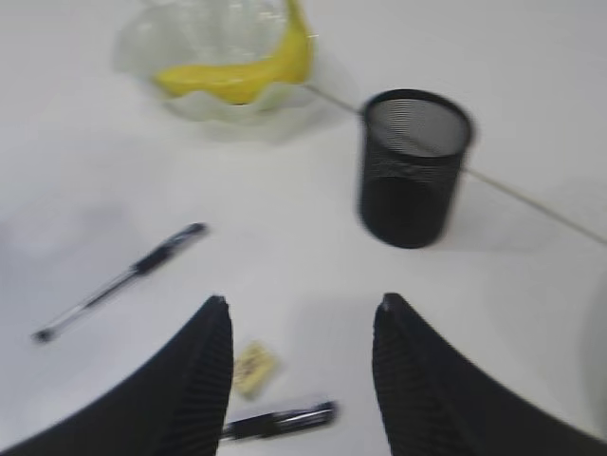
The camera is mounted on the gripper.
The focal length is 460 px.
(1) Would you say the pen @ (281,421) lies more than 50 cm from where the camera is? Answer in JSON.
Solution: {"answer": false}
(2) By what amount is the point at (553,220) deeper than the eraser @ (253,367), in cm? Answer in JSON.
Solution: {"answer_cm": 10.2}
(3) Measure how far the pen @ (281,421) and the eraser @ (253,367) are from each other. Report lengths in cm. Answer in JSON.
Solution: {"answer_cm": 3.8}
